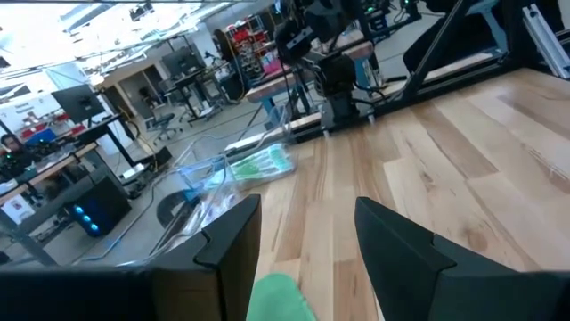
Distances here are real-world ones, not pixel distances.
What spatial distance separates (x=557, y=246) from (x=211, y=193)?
501 mm

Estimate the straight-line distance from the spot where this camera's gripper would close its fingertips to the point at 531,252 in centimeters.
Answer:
27.1

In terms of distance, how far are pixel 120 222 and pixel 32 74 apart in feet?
8.46

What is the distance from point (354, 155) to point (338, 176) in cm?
7.1

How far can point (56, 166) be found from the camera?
2949 mm

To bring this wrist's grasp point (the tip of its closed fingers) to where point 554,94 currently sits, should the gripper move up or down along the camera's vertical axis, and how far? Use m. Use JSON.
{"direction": "up", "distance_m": 0.130}

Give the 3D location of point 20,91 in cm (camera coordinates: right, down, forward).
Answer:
(-353.7, -94.7, 378.4)

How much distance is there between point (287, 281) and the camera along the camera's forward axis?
1.157 feet

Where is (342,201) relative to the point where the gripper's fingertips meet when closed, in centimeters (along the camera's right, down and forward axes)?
(7.6, 4.1, 33.8)

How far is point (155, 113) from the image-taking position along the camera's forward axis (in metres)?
5.38

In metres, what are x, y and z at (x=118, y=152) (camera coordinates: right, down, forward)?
(-2.456, -0.145, 4.171)

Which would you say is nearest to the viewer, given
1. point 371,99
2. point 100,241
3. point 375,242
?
point 375,242

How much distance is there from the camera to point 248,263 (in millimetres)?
75

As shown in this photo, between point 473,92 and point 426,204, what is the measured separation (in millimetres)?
349

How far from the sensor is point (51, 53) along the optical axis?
4.25 metres

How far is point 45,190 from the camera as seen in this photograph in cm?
298.8

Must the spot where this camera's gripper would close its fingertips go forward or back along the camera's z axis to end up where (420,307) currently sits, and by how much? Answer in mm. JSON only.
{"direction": "back", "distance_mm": 44}

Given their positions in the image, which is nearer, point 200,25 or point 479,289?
point 479,289

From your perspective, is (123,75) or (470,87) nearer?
(470,87)

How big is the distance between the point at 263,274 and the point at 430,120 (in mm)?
417

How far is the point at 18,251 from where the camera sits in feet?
9.52

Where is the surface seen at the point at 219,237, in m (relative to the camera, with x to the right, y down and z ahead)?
(-0.017, 0.019, 0.072)

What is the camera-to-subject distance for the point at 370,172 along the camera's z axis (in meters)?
0.48

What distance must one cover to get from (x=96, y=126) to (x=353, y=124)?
386.6 cm

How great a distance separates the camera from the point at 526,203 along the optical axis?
1.010 ft

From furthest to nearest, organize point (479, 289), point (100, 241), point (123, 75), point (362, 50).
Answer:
point (123, 75) → point (100, 241) → point (362, 50) → point (479, 289)

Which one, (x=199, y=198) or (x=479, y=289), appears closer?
(x=479, y=289)
